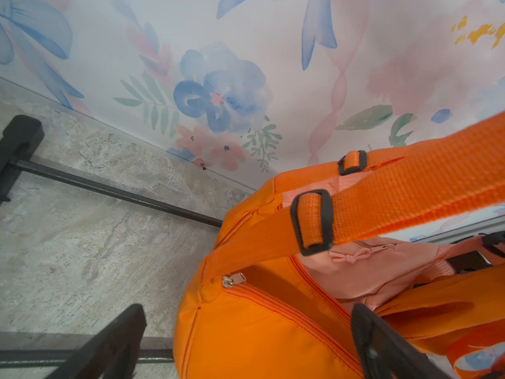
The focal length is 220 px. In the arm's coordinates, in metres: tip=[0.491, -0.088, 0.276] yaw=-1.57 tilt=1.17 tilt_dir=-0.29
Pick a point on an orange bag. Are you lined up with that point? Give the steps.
Orange bag: at (267, 326)
Where the gripper would land, going straight down: (134, 339)
Gap right in the image ~ 0.090 m
Gap up in the image ~ 0.007 m
Image right, in the arm's axes = (cos(yaw), sin(yaw)) = (cos(-1.57), sin(-1.57)) = (0.001, -1.000)
Image up, in the arm's axes = (-sin(yaw), cos(yaw)) = (1.000, 0.001)
Move = gap right * image right + gap up * image up = 0.090 * (0.001, -1.000) + 0.007 * (1.000, 0.001) = (0.007, -0.090) m
Target = tip + move = (0.491, -0.088) + (0.007, -0.090) = (0.498, -0.178) m
Length of the move = sqrt(0.007**2 + (-0.090)**2) = 0.090 m
Lined up (within 0.02 m)? 0.090 >= 0.02, so no
